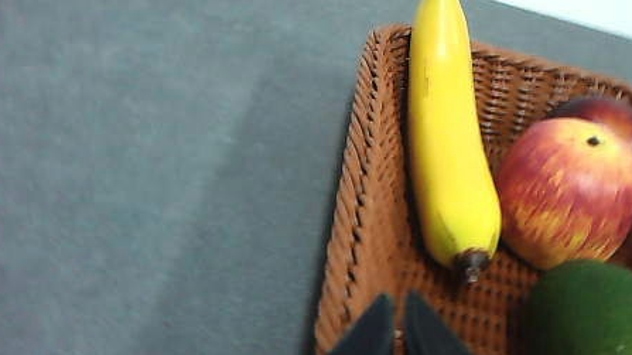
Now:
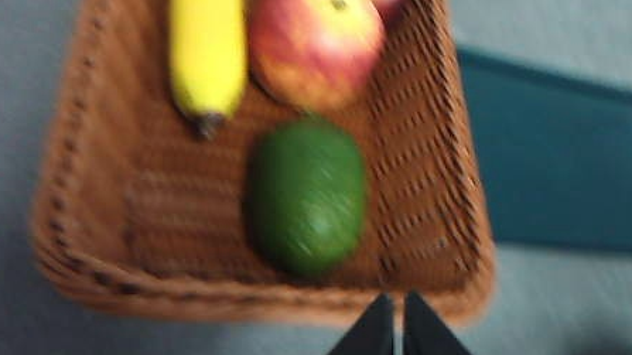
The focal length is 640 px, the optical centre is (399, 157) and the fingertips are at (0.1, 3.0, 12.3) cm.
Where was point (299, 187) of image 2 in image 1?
[599, 325]
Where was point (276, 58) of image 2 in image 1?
[532, 203]
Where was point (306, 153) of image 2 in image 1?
[597, 287]
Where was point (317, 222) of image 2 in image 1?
out of view
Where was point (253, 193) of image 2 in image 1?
[530, 350]
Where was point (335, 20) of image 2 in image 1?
[594, 155]
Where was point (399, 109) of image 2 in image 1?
out of view
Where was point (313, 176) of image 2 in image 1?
[615, 312]
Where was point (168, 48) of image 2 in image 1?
[419, 206]
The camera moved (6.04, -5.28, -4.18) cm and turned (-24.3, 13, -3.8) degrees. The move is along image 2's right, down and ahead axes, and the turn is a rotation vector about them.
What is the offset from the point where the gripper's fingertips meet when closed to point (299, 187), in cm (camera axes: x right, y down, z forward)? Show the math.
In image 1: (599, 325)
Lens distortion: small
Without the rotation = (599, 325) rotated by (24.3, -13, 3.8) degrees = (441, 54)
Parallax in x = 441 − 299 = 142 px
Pixels from centre = 441 − 399 = 42 px
Depth = (focal length × move right − pixels from centre × move ahead) ÷ parallax = (640 × 6.04 − 42 × (-4.18)) ÷ 142 = (3865.6 − (-175.56)) ÷ 142 = 4041.16 ÷ 142 = 28.5 cm
Right of the camera = (x − centre x) × depth ÷ focal length = (299 − 399) × 28.5 ÷ 640 = -4.5 cm
Down from the camera = (y − centre y) × depth ÷ focal length = (187 − 157) × 28.5 ÷ 640 = 1.3 cm
Offset = (right, down, depth) − fingertips = (-4.5, 1.3, 28.5) − (0.1, 3.0, 12.3) = (-4.6, -1.7, 16.2) cm
Is that point where the fingertips would close? no
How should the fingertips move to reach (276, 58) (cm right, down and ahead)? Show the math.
In image 1: (532, 203)
Lens distortion: small
Without the rotation = (532, 203) rotated by (24.3, -13, 3.8) degrees = (392, -73)
Parallax in y = -73 − 58 = -131 px
Pixels from centre = -73 − 157 = -230 px
Depth = (focal length × move down − pixels from centre × move ahead) ÷ parallax = (640 × (-5.28) − (-230) × (-4.18)) ÷ (-131) = (-3379.2 − 961.4) ÷ (-131) = -4340.6 ÷ (-131) = 33.1 cm
Right of the camera = (x − centre x) × depth ÷ focal length = (276 − 399) × 33.1 ÷ 640 = -6.4 cm
Down from the camera = (y − centre y) × depth ÷ focal length = (58 − 157) × 33.1 ÷ 640 = -5.1 cm
Offset = (right, down, depth) − fingertips = (-6.4, -5.1, 33.1) − (0.1, 3.0, 12.3) = (-6.5, -8.1, 20.8) cm
Is that point where the fingertips would close? no
